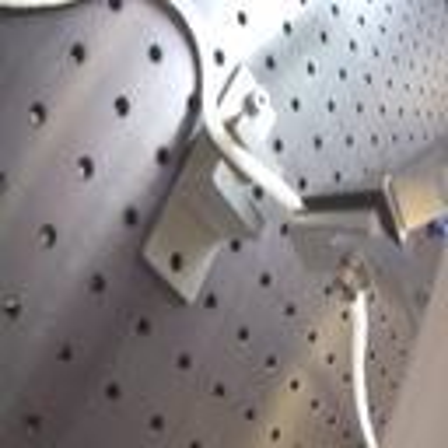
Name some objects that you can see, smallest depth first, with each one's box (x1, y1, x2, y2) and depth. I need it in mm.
- white cable: [164, 0, 301, 214]; 149 mm
- metal angle bracket: [144, 66, 280, 304]; 149 mm

